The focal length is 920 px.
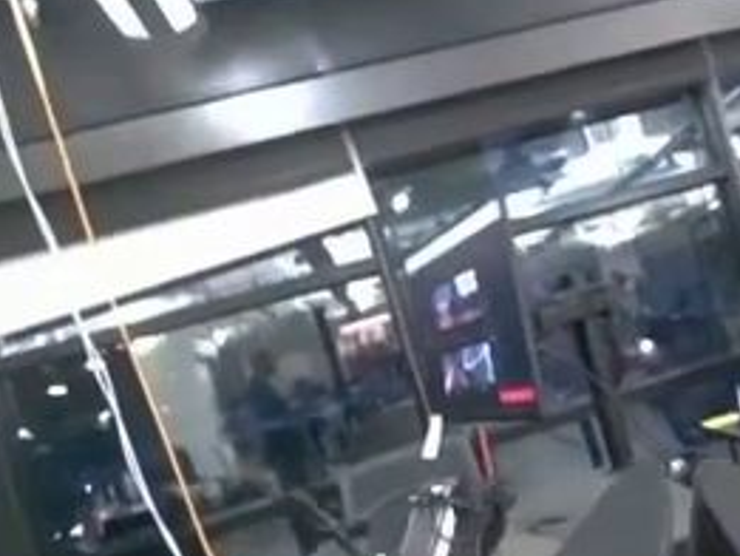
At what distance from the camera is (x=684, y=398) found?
3.55m

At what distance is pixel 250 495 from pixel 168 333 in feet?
2.22

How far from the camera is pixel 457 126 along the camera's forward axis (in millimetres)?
3618

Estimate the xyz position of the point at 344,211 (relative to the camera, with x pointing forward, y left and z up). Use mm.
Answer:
(3648, 78, 250)

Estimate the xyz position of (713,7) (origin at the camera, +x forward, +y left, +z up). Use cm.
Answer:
(358.3, -137.5, 110.3)

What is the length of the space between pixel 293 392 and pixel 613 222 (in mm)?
1415

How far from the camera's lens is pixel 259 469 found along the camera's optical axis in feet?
11.94

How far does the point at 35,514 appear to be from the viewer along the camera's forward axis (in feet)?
11.81

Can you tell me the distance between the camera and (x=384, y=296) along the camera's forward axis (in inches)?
143.80

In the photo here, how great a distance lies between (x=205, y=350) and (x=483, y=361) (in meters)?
2.39

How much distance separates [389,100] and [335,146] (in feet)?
0.88

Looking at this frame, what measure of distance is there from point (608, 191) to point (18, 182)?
2.15m

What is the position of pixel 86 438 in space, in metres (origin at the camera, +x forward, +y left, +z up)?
(3.623, 0.998, -0.591)

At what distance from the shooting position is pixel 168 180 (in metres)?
3.65

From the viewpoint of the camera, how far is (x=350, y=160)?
364.9 cm

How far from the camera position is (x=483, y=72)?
11.734 feet

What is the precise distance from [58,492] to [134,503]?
0.26 metres

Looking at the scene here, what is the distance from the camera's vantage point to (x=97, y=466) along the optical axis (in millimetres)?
3614
